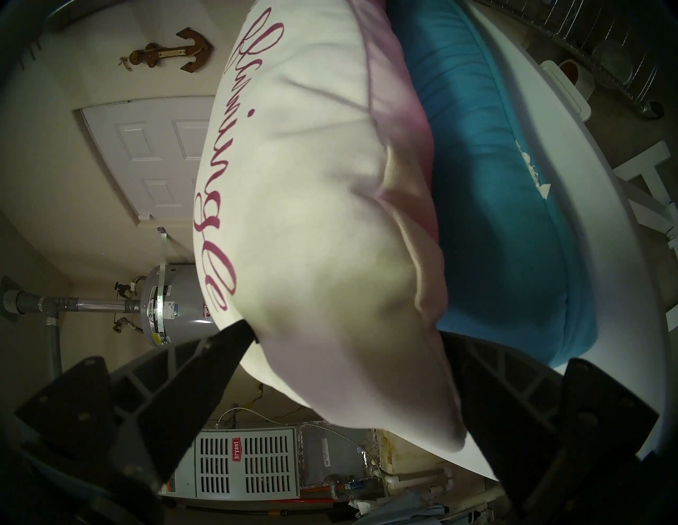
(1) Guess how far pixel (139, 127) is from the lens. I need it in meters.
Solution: 1.001 meters
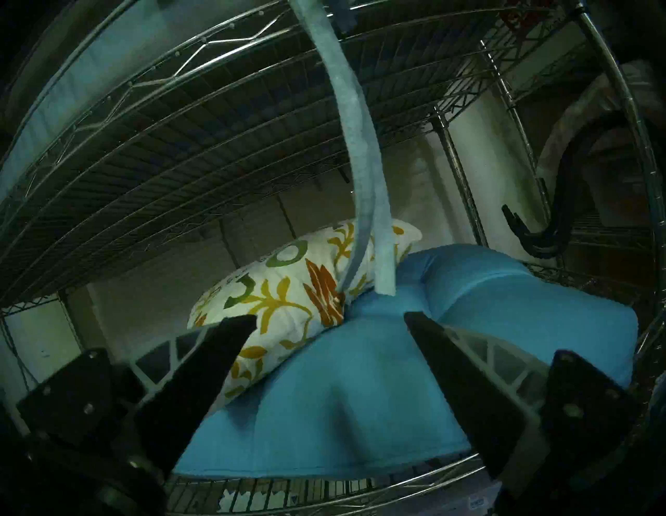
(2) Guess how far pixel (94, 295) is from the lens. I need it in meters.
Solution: 0.775 meters
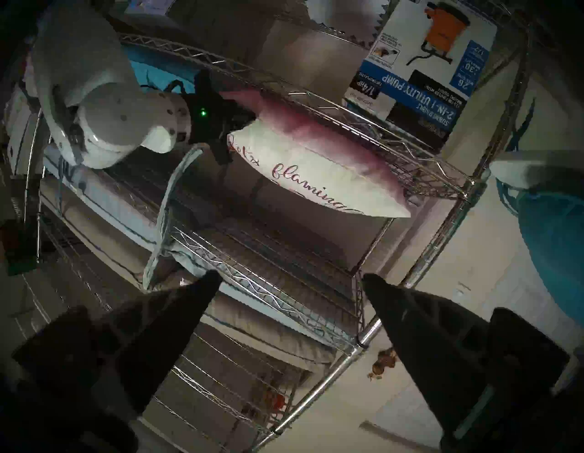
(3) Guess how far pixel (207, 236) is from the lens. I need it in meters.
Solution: 0.558 meters
